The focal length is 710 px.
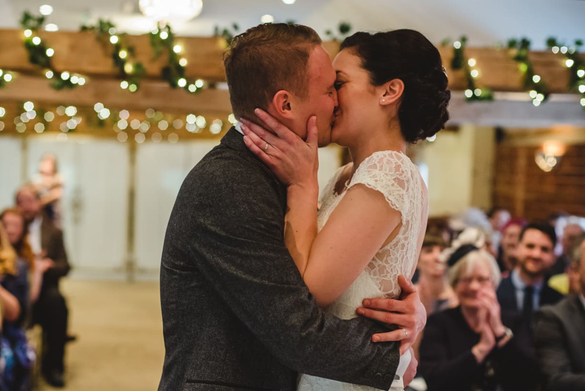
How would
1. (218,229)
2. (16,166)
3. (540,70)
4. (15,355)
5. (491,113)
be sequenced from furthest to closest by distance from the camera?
(16,166)
(491,113)
(540,70)
(15,355)
(218,229)

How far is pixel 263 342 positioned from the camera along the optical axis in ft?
4.52

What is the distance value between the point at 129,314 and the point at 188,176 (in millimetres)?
8237

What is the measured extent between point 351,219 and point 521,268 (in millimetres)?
3481

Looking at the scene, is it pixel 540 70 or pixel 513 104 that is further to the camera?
pixel 513 104

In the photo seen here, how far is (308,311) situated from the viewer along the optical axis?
1.36m

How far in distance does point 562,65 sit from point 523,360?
10.8 ft

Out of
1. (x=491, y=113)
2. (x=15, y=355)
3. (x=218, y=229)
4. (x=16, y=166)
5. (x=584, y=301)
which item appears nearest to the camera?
(x=218, y=229)

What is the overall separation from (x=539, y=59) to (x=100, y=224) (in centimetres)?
947

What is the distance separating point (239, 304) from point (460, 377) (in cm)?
179

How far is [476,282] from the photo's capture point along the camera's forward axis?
3.17 m

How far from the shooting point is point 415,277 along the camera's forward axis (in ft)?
16.2

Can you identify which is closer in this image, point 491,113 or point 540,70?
point 540,70

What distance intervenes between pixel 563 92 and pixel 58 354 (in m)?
4.64

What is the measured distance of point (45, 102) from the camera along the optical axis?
798 cm

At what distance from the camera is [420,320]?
160cm

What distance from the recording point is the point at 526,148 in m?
10.7

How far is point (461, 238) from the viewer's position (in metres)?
4.25

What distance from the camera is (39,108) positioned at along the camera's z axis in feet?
34.5

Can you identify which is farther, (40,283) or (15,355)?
(40,283)

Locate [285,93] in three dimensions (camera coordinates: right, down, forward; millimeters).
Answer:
(-14, -209, 1453)

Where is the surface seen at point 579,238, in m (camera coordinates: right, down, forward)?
(1.59, 0.24, 3.99)

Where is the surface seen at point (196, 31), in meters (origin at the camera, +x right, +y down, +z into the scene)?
(-1.20, -2.04, 8.73)
